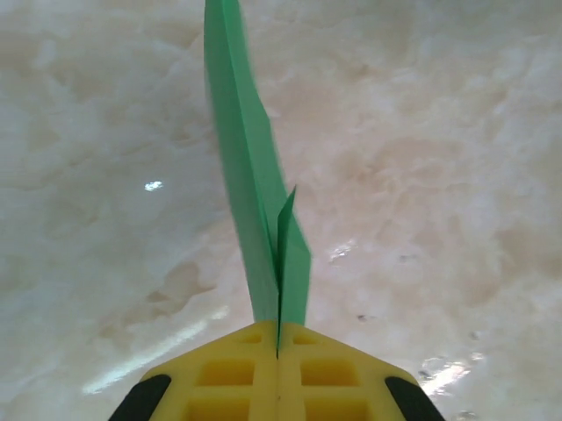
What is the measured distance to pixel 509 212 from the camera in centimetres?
26.5

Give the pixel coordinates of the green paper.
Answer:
(250, 175)

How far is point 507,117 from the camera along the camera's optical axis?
28.3 cm

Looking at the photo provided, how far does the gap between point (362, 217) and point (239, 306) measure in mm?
108

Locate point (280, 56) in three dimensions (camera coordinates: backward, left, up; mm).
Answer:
(-276, -4, 126)

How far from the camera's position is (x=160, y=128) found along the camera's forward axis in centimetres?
25.5

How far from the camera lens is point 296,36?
28.1cm

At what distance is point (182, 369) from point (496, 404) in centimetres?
26.0

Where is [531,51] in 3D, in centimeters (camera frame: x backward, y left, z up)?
(-29.9, -22.4, 14.2)

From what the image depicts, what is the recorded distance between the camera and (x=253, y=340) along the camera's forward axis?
0.08 m

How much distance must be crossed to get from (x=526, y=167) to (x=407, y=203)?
108 mm

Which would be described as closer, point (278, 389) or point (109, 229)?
point (278, 389)

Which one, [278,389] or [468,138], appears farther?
[468,138]

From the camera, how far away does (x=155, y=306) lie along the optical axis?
230 millimetres

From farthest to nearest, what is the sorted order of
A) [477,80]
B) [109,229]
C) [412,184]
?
[477,80] > [412,184] > [109,229]

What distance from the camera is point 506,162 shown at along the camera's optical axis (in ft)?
0.90

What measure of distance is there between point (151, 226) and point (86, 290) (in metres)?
0.06

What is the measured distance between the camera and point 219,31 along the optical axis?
27.6 cm
